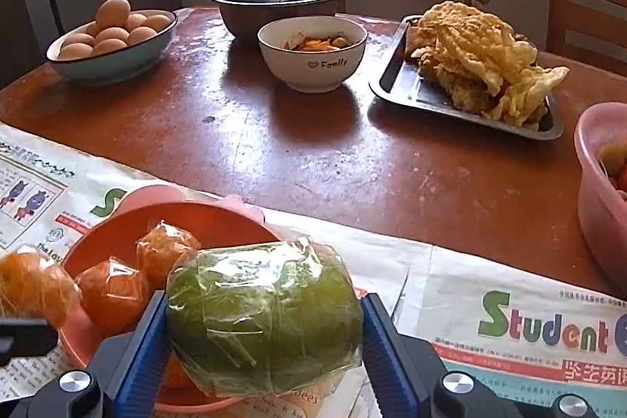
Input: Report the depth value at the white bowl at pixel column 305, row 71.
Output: Close to 38.4 cm.
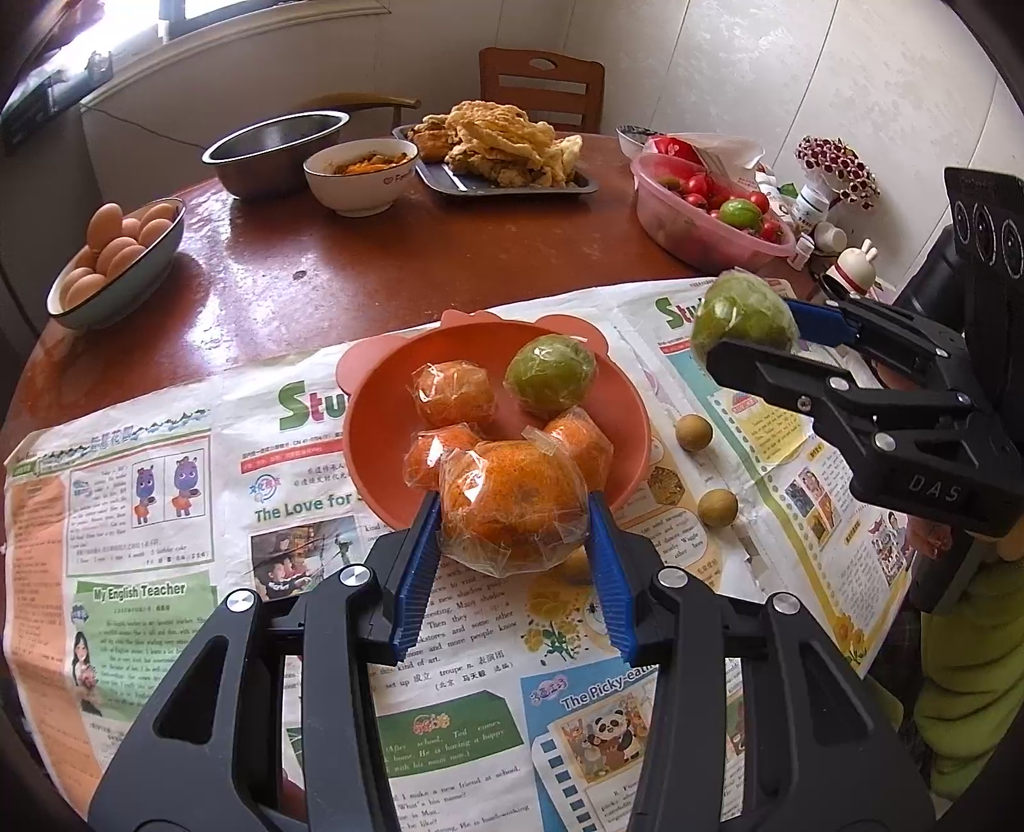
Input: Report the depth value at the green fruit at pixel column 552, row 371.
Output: Close to 19.2 cm.
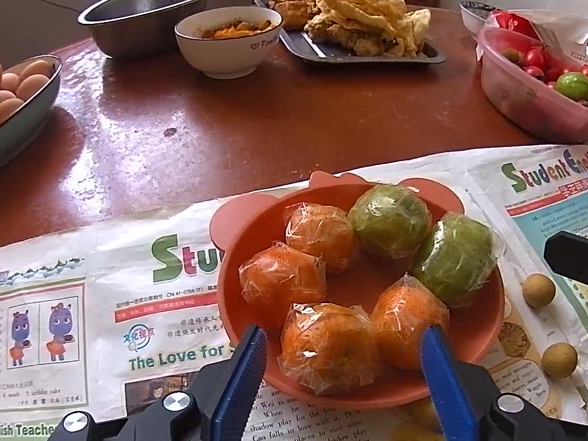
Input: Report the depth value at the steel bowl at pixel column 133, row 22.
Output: Close to 28.6 cm.
